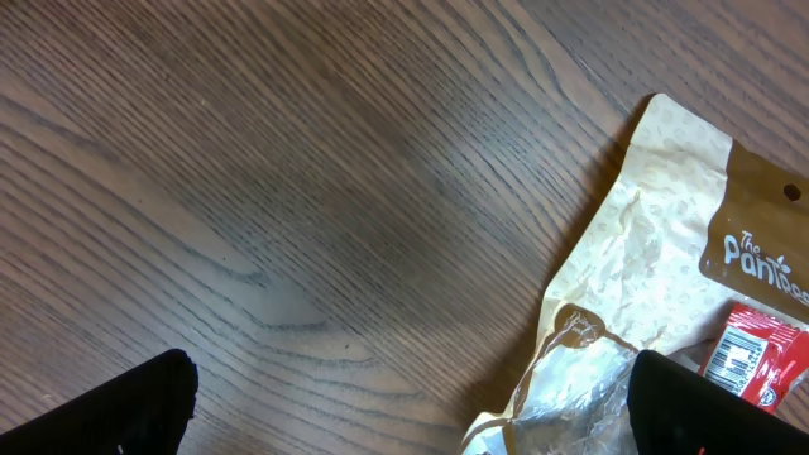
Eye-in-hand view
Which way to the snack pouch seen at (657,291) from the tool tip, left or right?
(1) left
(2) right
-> 2
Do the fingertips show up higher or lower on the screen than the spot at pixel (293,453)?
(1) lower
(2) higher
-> 2
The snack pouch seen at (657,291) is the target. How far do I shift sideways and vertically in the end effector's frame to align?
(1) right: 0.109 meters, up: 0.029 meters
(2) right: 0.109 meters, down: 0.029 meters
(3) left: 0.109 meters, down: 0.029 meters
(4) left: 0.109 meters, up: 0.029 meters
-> 2
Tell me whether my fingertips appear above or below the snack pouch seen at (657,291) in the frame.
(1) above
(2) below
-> 2
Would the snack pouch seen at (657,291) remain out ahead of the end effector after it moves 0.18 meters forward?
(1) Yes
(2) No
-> 2
